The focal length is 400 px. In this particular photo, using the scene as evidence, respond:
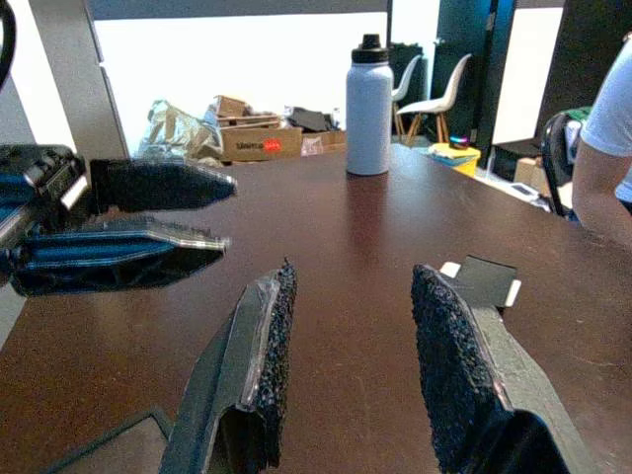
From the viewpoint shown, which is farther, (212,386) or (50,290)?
(50,290)

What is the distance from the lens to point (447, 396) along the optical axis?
8.0 cm

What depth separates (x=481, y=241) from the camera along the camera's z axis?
0.50 metres

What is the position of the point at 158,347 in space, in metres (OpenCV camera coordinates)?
(-0.138, 0.102, 0.349)

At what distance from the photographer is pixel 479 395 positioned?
6.9cm

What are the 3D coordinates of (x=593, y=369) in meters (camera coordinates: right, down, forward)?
(0.208, 0.104, 0.299)

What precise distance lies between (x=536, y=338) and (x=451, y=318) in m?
0.30

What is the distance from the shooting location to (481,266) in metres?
0.44

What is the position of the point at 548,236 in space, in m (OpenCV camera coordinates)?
(0.294, 0.008, 0.505)

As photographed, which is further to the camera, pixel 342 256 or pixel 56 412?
pixel 342 256

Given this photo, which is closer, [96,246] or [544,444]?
[544,444]

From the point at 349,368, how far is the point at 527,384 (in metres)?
0.26

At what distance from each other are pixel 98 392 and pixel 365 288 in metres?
0.26

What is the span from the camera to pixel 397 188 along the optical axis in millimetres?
682

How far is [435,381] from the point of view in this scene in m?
0.09

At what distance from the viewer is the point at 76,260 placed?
0.15 m

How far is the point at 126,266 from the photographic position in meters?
0.15

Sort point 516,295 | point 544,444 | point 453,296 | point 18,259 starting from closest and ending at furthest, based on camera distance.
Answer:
point 544,444
point 453,296
point 18,259
point 516,295

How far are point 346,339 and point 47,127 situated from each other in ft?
2.26

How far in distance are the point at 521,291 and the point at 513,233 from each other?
0.476 feet

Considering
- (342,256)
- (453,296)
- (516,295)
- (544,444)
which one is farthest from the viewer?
(342,256)

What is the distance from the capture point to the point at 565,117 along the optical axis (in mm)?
1138

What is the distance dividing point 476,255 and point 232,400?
0.45 m
